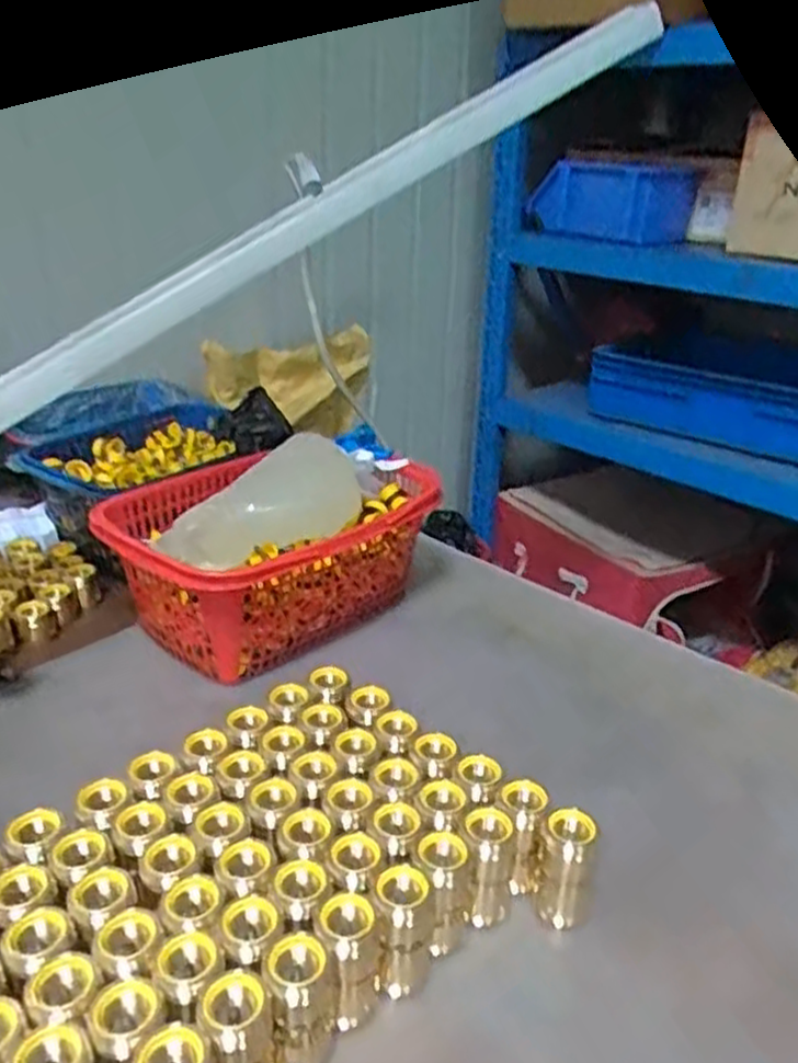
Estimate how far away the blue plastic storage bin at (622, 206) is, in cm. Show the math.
Edges: (529, 198), (692, 212)
Real size ~ 28.0 cm
Size in pixels = sqrt((692 - 529)**2 + (212 - 198)**2) = 164 px
Focal length ~ 820 px
Depth = focal length * real size / size in pixels = 820 * 28.0 / 164 = 140.0 cm
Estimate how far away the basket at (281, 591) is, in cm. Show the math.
Edges: (128, 591), (442, 487)
Real size ~ 30.4 cm
Size in pixels = sqrt((442 - 128)**2 + (591 - 487)**2) = 331 px
Depth = focal length * real size / size in pixels = 820 * 30.4 / 331 = 75.3 cm
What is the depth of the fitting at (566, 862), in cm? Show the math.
Edges: (573, 807), (553, 929)
Real size ~ 7.0 cm
Size in pixels = sqrt((573 - 553)**2 + (929 - 807)**2) = 124 px
Depth = focal length * real size / size in pixels = 820 * 7.0 / 124 = 46.3 cm
